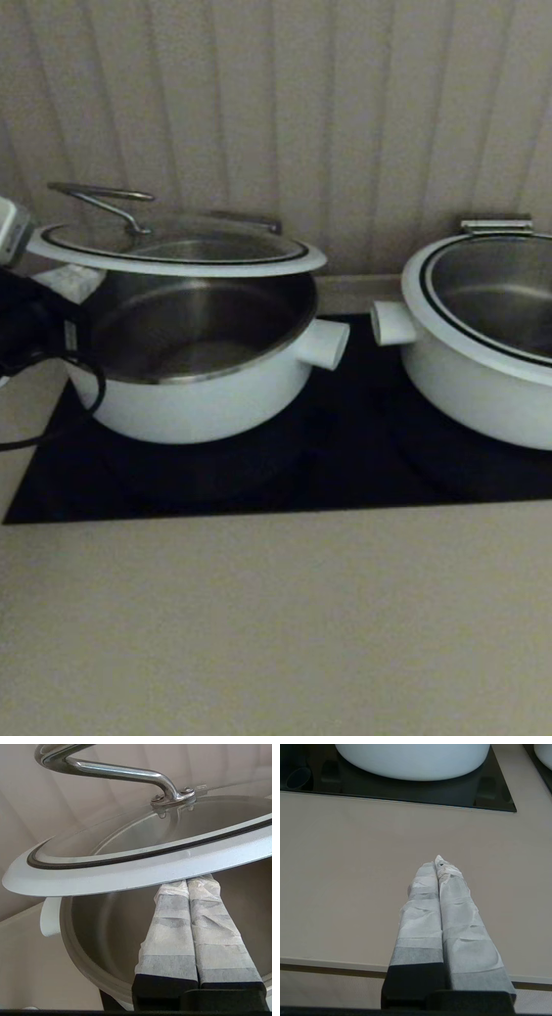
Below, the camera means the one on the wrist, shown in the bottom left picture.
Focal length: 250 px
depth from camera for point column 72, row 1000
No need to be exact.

I'd say 34 centimetres.

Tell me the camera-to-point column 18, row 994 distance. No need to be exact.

Looks like 38 centimetres.

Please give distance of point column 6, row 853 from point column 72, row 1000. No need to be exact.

Best guess: 27 centimetres.

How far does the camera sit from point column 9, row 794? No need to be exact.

Close to 42 centimetres.

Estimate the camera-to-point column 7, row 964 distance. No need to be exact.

43 centimetres or so.

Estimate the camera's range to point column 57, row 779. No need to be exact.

About 42 centimetres.

